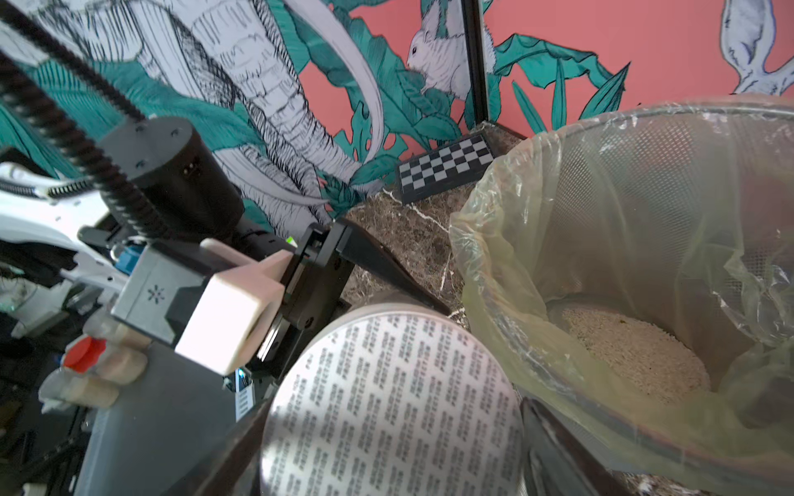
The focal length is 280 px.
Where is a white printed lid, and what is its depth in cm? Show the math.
Pixel: (395, 416)
Edge pixels: (274, 399), (517, 400)
Size in pixels = √((517 - 274)² + (400 - 399)²) = 243 px
Physical size ≈ 6.7 cm
Depth = focal length × physical size / size in pixels = 280 × 6.7 / 243 = 7.7 cm
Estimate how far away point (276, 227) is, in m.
0.781
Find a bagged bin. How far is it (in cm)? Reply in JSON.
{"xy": [635, 209], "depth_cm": 29.1}
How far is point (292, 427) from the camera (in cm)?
7.3
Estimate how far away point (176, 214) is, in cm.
16.7
